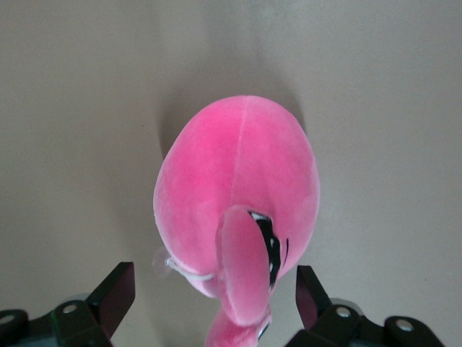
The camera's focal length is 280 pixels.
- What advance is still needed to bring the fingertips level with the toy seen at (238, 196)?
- 19 millimeters
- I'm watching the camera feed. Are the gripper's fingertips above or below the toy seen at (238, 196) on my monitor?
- below
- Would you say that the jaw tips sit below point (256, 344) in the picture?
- nope
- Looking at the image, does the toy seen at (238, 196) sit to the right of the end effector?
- yep
